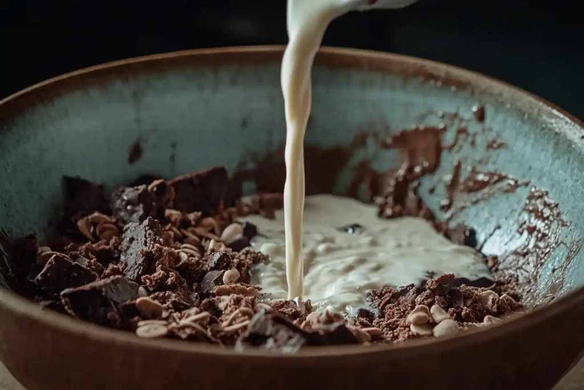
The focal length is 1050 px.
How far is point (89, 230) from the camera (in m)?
0.55
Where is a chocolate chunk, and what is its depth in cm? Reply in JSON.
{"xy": [98, 298], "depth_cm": 42.1}
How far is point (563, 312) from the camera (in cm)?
38.2
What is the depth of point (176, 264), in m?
0.51
